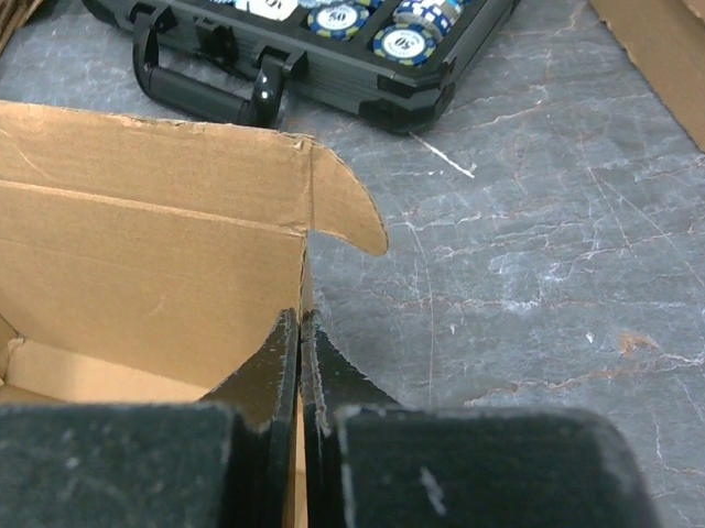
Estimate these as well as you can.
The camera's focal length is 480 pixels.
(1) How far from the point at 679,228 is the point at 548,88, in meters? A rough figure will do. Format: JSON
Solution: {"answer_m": 0.13}
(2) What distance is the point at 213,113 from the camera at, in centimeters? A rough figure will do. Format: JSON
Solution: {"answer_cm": 34}
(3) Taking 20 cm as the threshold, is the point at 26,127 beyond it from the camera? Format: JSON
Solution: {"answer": false}
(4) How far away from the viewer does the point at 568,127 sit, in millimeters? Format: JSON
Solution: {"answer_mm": 345}
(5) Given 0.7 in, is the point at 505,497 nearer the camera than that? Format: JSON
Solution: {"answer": false}
